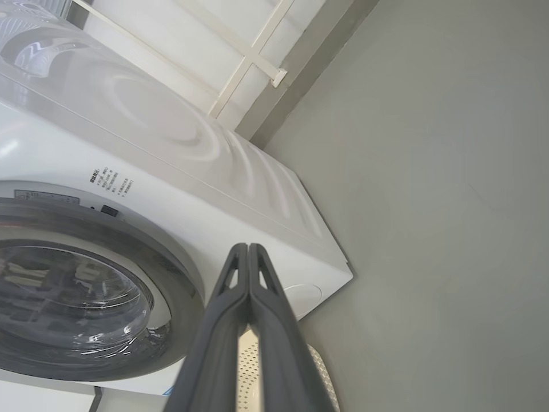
- Guess how far the point at (385,183) is from the lens. Use meters.
= 0.589
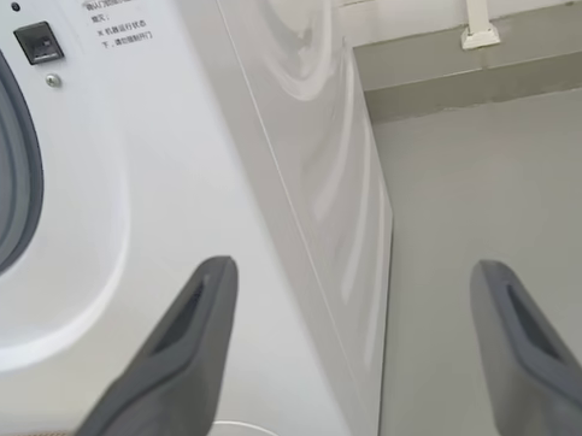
- Guess how far the point at (160,158) is from the lens. Use meters.
= 0.343
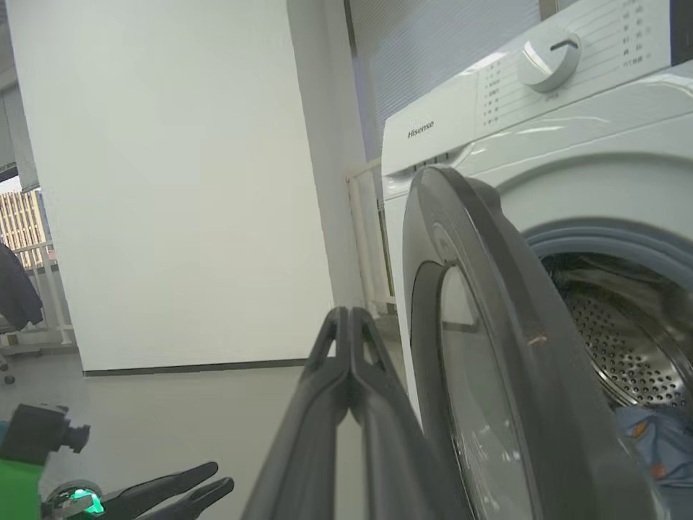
- Guess how far the point at (569,70) is from the lens. Use meters.
= 0.313
